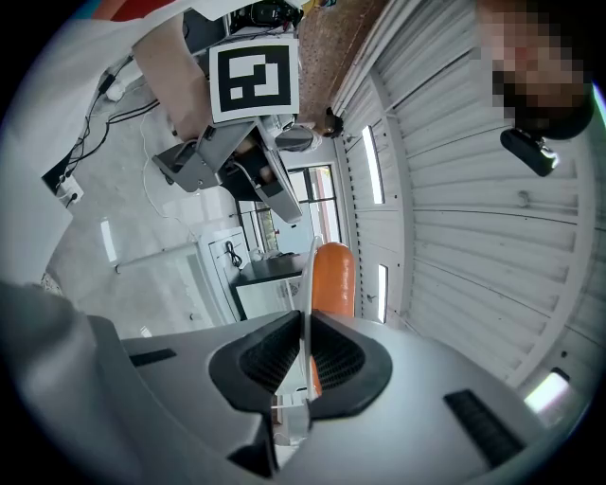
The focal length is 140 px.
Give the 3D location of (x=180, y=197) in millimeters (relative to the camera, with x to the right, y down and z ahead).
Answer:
(-1449, -509, 1332)

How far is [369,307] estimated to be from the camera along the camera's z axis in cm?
359.0

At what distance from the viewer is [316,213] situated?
146.20 inches

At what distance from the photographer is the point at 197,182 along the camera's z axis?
131 mm

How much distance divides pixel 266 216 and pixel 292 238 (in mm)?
815

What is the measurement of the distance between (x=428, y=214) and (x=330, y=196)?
255.0 cm

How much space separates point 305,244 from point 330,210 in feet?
3.785

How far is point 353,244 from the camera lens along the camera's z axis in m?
3.757

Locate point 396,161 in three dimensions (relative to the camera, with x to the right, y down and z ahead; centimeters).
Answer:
(125.4, -107.8, 159.7)

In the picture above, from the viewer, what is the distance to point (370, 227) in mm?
2974

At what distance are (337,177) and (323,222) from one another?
4.058ft

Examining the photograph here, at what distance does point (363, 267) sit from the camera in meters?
3.696

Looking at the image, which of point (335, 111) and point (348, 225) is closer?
point (335, 111)

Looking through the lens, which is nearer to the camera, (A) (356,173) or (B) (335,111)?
(B) (335,111)

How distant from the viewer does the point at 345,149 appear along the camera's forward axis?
3258mm

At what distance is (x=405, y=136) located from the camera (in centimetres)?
145.0

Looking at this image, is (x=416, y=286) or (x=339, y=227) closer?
(x=416, y=286)

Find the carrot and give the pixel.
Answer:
(332, 280)
